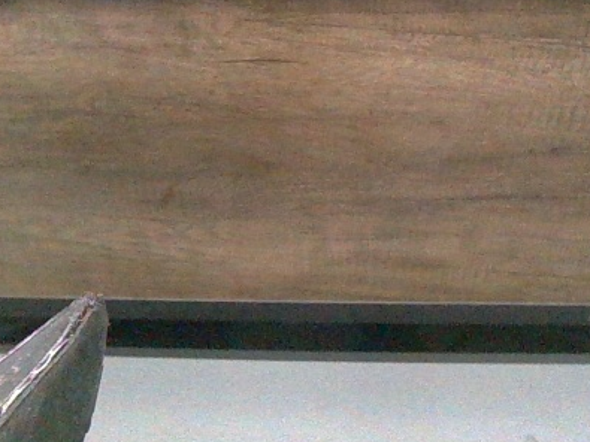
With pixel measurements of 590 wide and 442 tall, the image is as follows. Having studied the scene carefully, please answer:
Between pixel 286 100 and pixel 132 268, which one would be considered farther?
pixel 132 268

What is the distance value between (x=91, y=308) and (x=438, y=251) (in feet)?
1.824

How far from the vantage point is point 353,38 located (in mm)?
496

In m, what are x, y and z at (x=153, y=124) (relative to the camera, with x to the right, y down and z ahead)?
(-0.132, -0.090, 0.548)

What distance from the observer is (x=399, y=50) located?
19.69 inches

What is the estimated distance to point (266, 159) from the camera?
1.855 feet

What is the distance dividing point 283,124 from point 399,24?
136mm

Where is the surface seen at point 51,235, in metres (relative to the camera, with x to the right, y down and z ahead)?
(-0.255, 0.014, 0.624)

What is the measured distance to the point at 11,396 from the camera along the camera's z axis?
75 mm

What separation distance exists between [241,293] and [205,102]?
0.231m

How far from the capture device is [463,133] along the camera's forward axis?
1.783 ft

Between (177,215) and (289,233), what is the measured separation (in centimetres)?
11.5

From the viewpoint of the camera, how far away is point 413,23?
487 mm

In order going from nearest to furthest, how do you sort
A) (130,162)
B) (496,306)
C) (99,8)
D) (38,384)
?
(38,384)
(99,8)
(130,162)
(496,306)

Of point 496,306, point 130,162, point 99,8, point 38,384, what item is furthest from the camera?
point 496,306

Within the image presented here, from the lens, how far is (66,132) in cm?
55.6

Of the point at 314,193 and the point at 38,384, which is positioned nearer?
the point at 38,384

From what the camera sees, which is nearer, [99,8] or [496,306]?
[99,8]

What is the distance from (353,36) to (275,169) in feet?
0.487

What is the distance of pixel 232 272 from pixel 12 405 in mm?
575

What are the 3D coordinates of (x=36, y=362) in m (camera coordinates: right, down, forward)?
(-0.035, 0.019, 0.081)

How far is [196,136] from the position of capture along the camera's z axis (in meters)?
0.554

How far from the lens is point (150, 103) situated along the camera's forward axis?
0.536 meters
